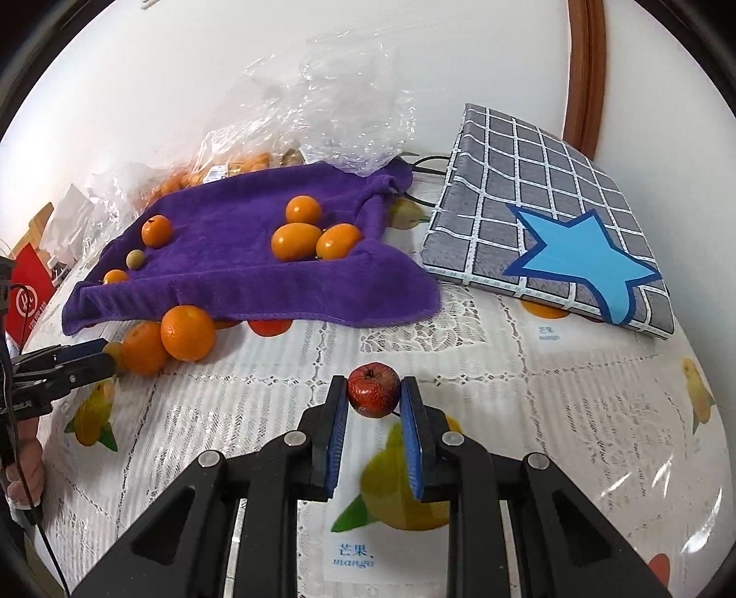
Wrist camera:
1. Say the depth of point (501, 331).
16.9 centimetres
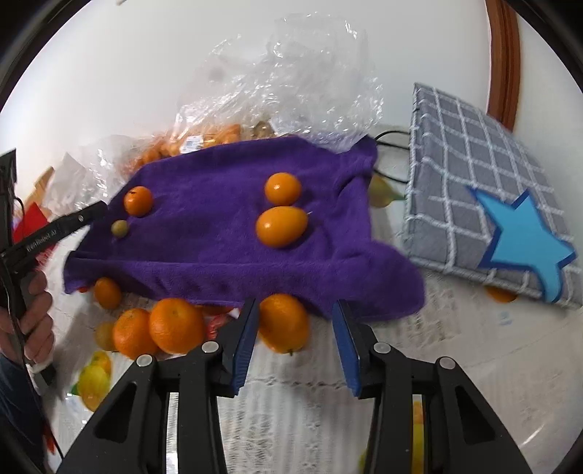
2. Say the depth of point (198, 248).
19.5 centimetres
